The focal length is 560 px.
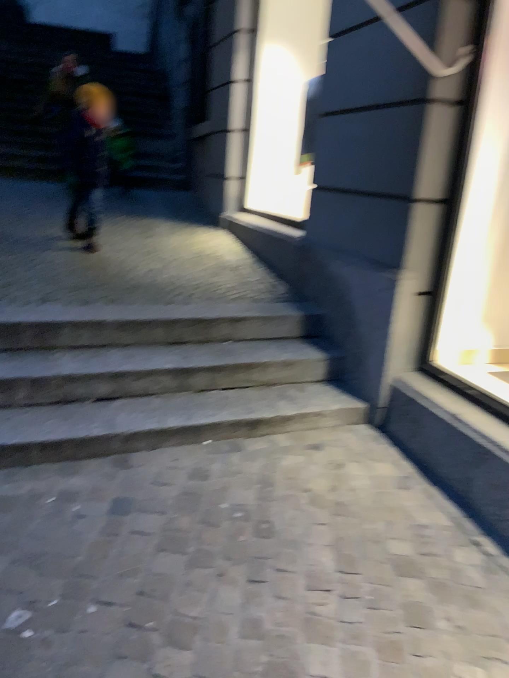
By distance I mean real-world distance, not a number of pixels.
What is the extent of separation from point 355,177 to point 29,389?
1.80m

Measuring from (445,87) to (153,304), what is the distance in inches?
67.6

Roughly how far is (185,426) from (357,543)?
3.09 feet

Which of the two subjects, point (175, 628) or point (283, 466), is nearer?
point (175, 628)

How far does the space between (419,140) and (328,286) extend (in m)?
0.79

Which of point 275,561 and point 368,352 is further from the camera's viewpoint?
point 368,352

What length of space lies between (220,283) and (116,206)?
98cm

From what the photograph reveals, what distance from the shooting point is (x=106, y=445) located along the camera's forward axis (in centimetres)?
236

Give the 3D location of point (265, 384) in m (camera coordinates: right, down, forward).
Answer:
(0.06, 0.27, 2.87)

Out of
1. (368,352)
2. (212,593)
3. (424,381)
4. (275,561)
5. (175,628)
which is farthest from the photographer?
(368,352)

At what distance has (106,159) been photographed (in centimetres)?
388

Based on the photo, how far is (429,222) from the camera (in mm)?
2625

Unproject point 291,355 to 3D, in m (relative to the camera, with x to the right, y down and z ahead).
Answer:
(0.19, 0.12, 2.86)

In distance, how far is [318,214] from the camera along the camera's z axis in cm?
284

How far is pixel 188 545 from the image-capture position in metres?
1.86

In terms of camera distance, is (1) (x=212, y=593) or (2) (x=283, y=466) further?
(2) (x=283, y=466)

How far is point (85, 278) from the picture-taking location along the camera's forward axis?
3.60 m

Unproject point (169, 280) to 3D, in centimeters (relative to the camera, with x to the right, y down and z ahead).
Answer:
(-56, -34, 377)

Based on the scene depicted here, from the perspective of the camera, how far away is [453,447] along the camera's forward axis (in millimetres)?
2221

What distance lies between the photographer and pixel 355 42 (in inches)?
113

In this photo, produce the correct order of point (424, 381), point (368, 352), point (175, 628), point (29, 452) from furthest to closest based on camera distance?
point (368, 352)
point (424, 381)
point (29, 452)
point (175, 628)

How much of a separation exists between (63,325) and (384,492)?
1721mm

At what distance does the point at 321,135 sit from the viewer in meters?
2.84
